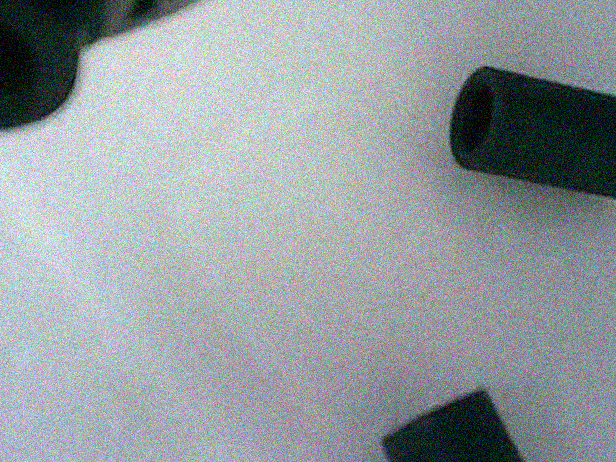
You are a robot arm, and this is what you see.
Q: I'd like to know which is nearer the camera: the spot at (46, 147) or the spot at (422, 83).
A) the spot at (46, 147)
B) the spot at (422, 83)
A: A)
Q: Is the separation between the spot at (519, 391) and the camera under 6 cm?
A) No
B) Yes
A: A)
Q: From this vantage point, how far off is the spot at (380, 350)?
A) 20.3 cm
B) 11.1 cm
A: B)
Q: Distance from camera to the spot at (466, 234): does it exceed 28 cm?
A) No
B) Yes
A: A)
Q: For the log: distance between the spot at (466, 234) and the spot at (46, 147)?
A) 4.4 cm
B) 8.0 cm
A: B)
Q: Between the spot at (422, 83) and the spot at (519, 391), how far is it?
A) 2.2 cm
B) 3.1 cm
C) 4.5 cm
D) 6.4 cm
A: D)
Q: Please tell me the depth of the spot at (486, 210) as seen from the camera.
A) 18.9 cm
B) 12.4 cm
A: B)
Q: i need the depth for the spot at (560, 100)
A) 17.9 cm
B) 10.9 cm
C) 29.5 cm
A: B)
